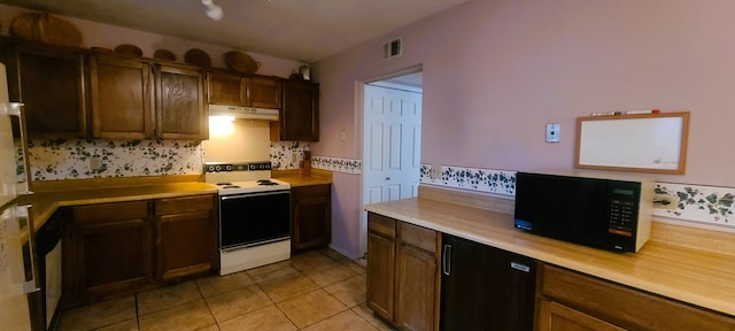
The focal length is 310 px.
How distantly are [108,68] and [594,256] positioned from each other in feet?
12.1

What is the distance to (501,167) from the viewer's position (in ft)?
7.04

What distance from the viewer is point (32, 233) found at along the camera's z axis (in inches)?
57.1

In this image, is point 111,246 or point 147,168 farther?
point 147,168

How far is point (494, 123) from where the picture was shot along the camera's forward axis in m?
2.18

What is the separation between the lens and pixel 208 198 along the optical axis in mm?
2979

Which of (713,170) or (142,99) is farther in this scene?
(142,99)

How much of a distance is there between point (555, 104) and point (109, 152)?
12.4 ft

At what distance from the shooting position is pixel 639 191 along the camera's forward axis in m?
1.31

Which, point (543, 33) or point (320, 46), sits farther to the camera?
point (320, 46)

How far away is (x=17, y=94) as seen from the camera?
2.29 metres

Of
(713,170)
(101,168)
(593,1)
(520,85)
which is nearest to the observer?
(713,170)

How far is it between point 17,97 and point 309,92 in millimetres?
2475

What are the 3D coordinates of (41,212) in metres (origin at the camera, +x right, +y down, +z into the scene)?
(-2.12, 0.30, 2.00)

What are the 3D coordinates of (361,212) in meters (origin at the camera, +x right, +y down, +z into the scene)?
(-0.07, 0.52, 3.45)

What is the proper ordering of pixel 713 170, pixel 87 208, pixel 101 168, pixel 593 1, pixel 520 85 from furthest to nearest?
pixel 101 168
pixel 87 208
pixel 520 85
pixel 593 1
pixel 713 170

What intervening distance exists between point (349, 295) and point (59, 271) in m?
2.21

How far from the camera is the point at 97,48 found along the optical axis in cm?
263

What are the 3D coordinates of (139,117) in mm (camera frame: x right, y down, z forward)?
(-2082, -435, 2814)

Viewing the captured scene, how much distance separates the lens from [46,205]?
2.20m

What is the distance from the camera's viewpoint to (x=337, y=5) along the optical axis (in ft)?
7.84

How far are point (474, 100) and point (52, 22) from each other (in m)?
3.40

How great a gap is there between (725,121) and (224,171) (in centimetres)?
384
